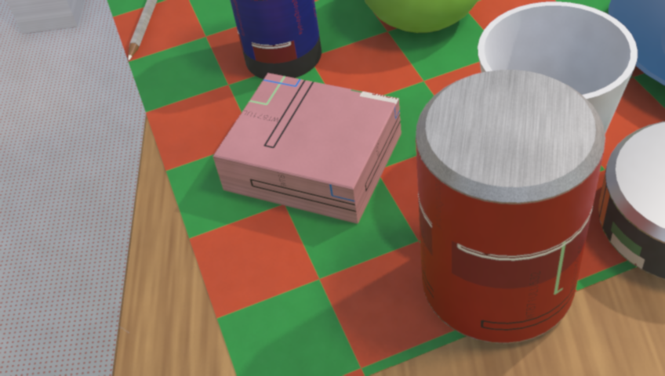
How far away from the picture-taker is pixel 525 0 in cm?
55.2

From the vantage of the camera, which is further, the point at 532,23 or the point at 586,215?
the point at 532,23

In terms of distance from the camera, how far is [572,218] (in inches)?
12.64

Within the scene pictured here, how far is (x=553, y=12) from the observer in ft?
1.404

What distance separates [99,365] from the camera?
1248mm

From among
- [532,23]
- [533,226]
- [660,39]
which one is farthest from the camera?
[660,39]

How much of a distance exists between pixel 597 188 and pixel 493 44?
0.096m

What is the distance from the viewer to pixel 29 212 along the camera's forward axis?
58.02 inches

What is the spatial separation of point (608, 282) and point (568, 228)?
9.1 centimetres

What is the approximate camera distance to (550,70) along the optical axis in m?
0.451

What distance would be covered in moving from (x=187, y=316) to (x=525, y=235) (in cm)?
18.3

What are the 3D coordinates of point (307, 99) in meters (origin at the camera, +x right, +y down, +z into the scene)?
(-0.014, -0.050, 0.466)

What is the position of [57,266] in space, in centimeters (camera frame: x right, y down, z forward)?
(-46.4, 13.3, 138.4)

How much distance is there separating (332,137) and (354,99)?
32 mm

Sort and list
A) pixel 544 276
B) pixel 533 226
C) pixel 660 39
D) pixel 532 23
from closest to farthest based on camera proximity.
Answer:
pixel 533 226, pixel 544 276, pixel 532 23, pixel 660 39

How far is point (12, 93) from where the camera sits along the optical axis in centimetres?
170.2

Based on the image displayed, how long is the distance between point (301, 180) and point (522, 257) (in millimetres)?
141

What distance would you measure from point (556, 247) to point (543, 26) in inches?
6.00

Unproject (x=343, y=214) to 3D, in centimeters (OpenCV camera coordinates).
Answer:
(0.6, 1.4, 43.9)

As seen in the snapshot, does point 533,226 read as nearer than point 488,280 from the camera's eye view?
Yes

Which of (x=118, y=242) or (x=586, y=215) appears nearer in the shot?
(x=586, y=215)

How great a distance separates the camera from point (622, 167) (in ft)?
1.317

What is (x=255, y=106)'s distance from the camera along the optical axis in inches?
18.39
